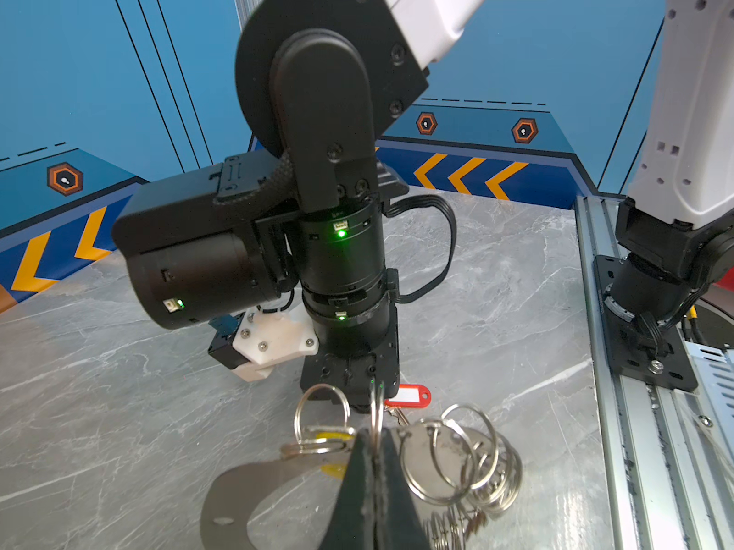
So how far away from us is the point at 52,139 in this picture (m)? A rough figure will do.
0.46m

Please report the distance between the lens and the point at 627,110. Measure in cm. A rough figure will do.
50cm

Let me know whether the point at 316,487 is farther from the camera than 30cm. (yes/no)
no

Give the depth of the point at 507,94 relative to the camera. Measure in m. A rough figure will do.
0.57m

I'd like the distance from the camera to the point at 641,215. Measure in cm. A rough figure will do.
28cm

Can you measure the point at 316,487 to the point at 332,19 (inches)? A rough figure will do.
11in

